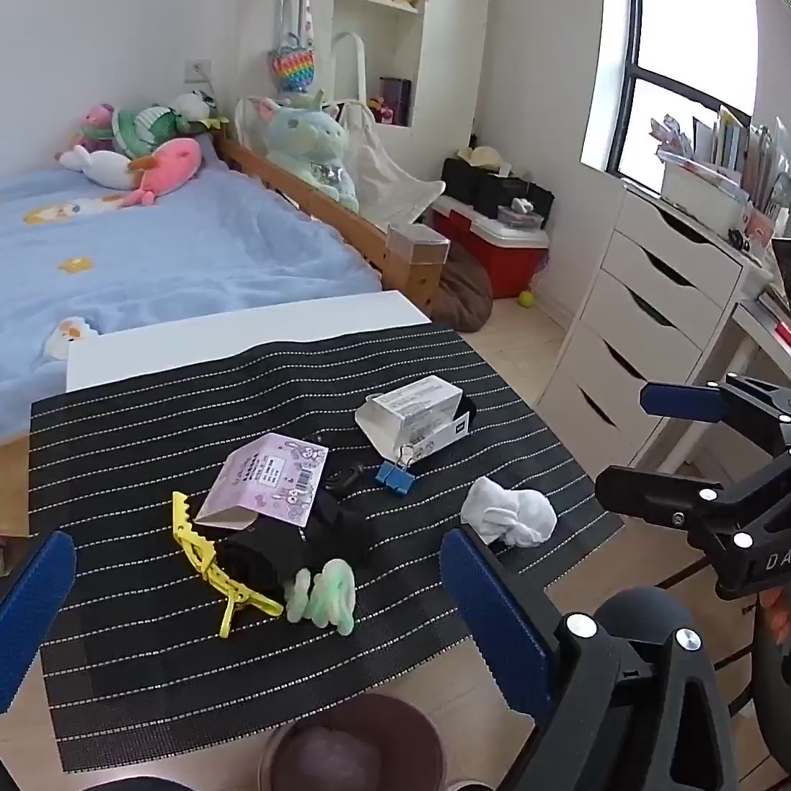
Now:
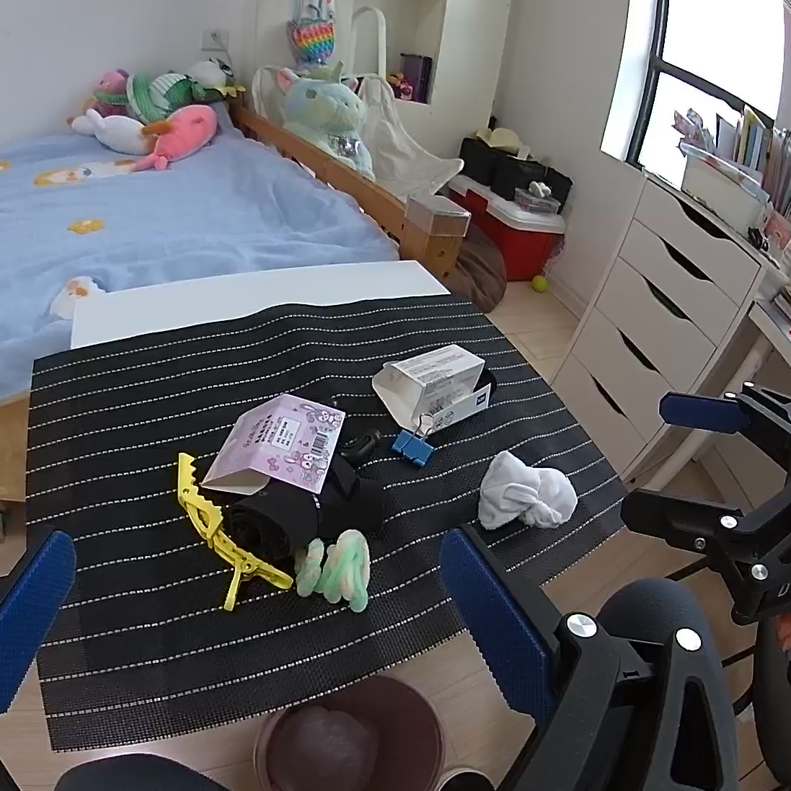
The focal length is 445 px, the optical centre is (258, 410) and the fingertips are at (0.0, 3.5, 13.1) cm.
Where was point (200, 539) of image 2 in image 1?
[195, 572]
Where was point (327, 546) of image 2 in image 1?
[313, 576]
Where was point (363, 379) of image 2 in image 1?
[347, 413]
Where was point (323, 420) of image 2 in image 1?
[307, 456]
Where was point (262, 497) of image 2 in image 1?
[251, 533]
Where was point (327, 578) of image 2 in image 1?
[314, 605]
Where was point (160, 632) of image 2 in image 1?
[160, 659]
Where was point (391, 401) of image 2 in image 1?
[374, 433]
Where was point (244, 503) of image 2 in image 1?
[234, 539]
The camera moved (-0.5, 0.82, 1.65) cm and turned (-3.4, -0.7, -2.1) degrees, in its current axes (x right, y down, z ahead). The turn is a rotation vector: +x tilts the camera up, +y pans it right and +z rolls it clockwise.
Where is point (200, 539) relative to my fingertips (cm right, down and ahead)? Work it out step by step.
Match in image 1: (195, 572)
Lens distortion: small
Corrected for the turn = (195, 572) rotated by (3.4, 0.7, 2.1) degrees = (196, 540)
Shift in x = 196 - 200 = -4 px, too small to triangulate
Estimated depth ~ 24.5 cm
Right of the camera ~ -3.3 cm
Down from the camera ~ 7.4 cm
Offset = (right, down, depth) - fingertips = (-3.3, 7.4, 24.5) - (0.0, 3.5, 13.1) = (-3.3, 3.9, 11.4) cm
Between the fingers? no
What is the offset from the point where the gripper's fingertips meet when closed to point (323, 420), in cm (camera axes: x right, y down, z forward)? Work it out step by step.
Match in image 1: (307, 456)
Lens distortion: small
Corrected for the turn = (307, 456) rotated by (3.4, 0.7, 2.1) degrees = (311, 431)
Shift in x = 311 - 323 = -12 px
Pixels from centre = 311 - 258 = 53 px
Depth = (focal length * move right - pixels from centre * move ahead) / shift = (445 * (-0.5) - 53 * 1.65) / (-12) = (-222.5 - 87.45) / (-12) = -309.95 / (-12) = 25.8 cm
Right of the camera = (x - centre x) * depth / focal length = (323 - 258) * 25.8 / 445 = 3.8 cm
Down from the camera = (y - centre y) * depth / focal length = (420 - 410) * 25.8 / 445 = 0.6 cm
Offset = (right, down, depth) - fingertips = (3.8, 0.6, 25.8) - (0.0, 3.5, 13.1) = (3.8, -2.9, 12.7) cm
Between the fingers? no
